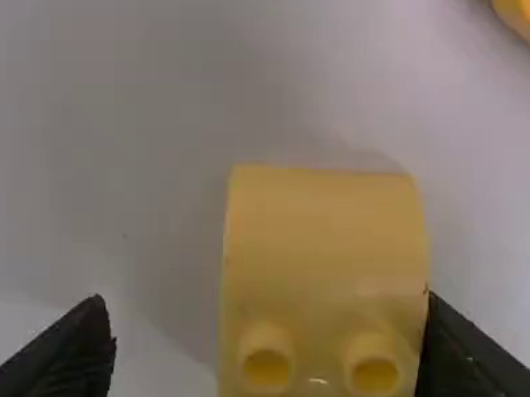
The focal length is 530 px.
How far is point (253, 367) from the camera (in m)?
0.075
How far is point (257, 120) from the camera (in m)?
0.094
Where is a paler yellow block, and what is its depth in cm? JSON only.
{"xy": [323, 286], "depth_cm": 7.3}
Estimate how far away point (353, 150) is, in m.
0.095
